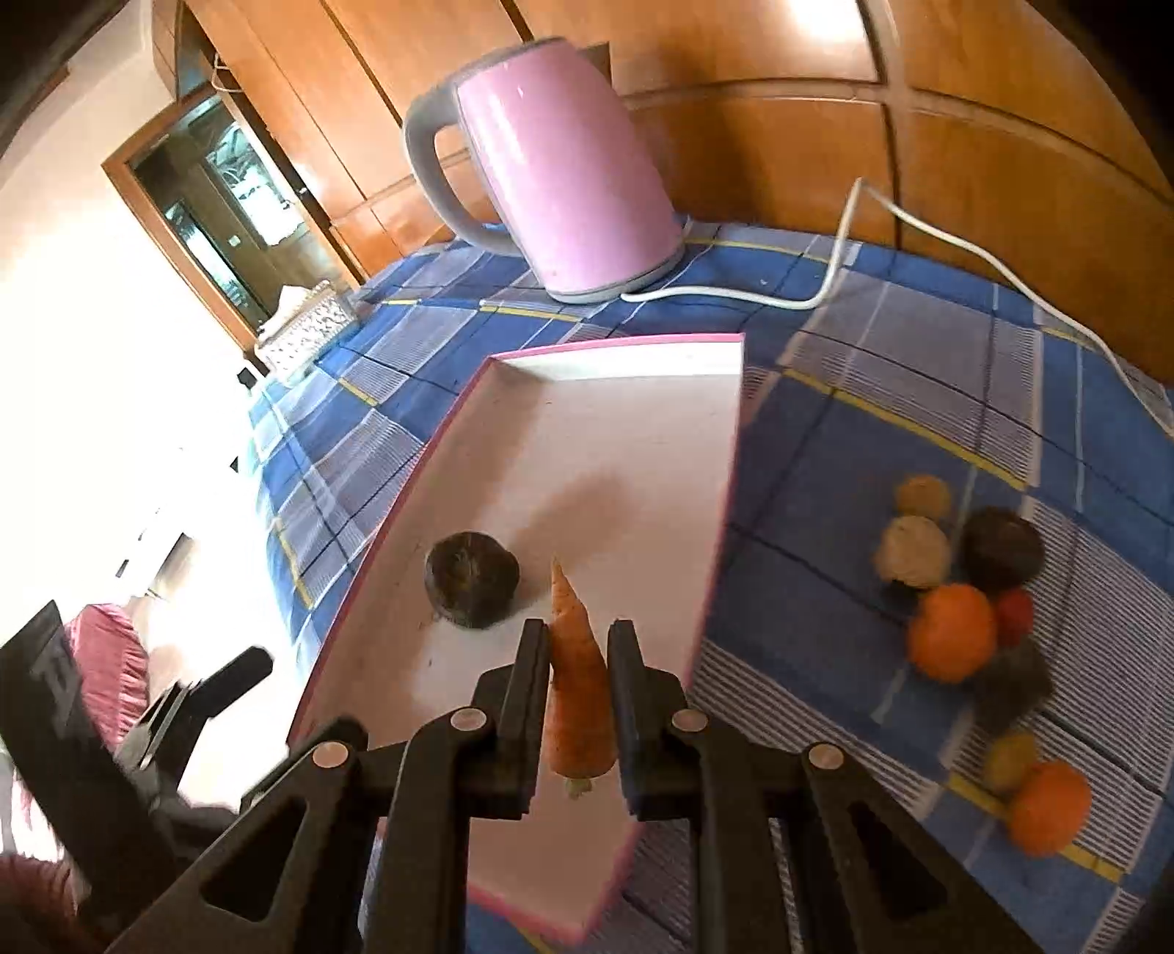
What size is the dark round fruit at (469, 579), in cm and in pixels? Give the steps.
Real size ≈ 4.5 cm
Endpoints: (455, 623), (484, 534)
Size in the image = √((484 − 455)² + (623 − 534)²) = 94 px
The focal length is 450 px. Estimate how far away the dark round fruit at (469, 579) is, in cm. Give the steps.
Distance from the camera = focal length × real size ÷ size in the image = 450 × 4.5 ÷ 94 = 21.5 cm
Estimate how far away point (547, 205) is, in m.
0.297
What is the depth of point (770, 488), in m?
0.207
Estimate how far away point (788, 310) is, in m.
0.273
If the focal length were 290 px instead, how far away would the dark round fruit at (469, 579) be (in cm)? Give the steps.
Distance from the camera = focal length × real size ÷ size in the image = 290 × 4.5 ÷ 94 = 13.9 cm
